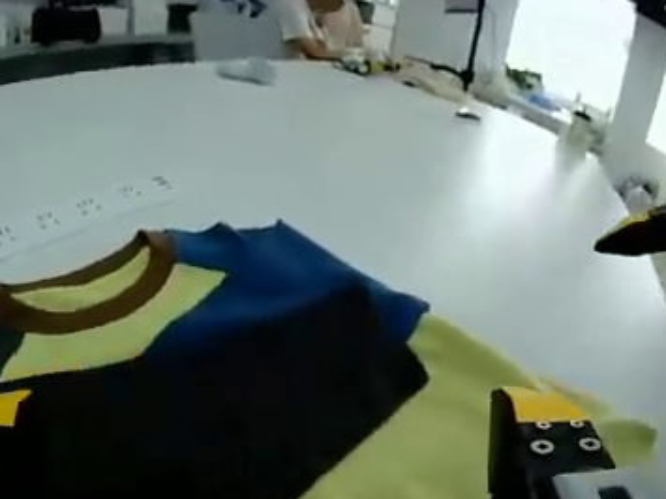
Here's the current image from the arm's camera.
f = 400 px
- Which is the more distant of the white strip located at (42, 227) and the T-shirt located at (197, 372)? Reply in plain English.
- Out of the white strip located at (42, 227) and the T-shirt located at (197, 372), the one further from the camera is the white strip.
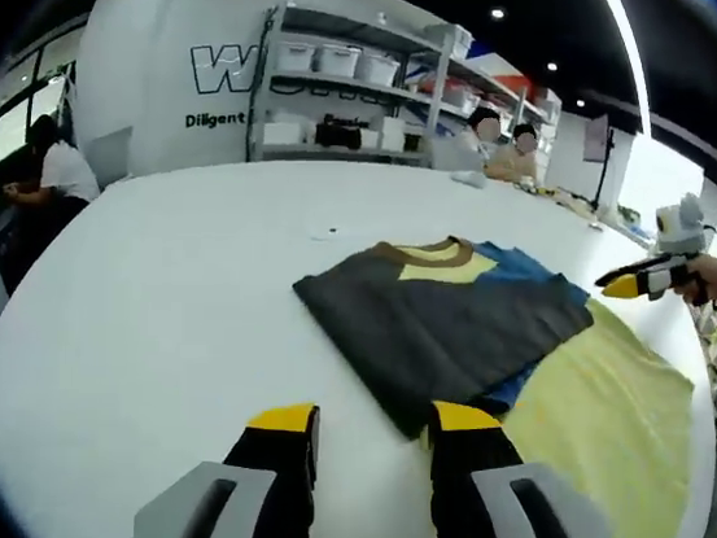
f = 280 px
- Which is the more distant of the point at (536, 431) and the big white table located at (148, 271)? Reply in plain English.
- Out of the point at (536, 431) and the big white table located at (148, 271), the one further from the camera is the big white table located at (148, 271).
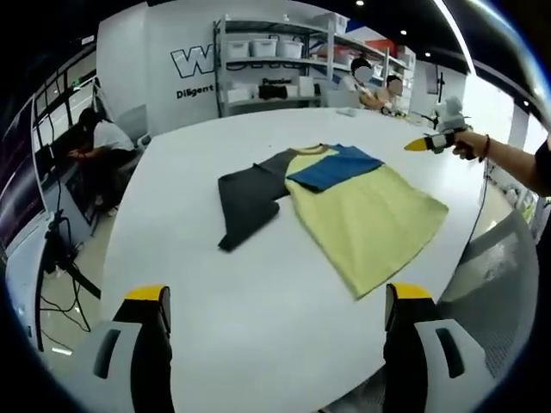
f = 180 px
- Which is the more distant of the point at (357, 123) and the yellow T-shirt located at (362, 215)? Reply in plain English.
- Out of the point at (357, 123) and the yellow T-shirt located at (362, 215), the one further from the camera is the point at (357, 123).
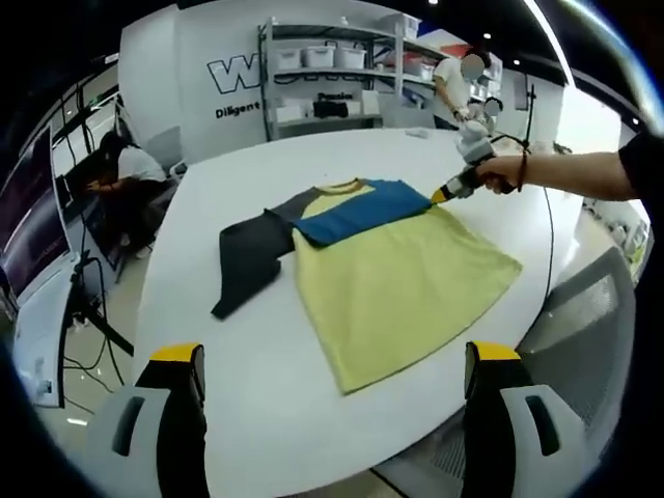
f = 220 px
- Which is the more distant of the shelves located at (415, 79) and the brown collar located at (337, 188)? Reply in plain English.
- Out of the shelves located at (415, 79) and the brown collar located at (337, 188), the one further from the camera is the shelves.
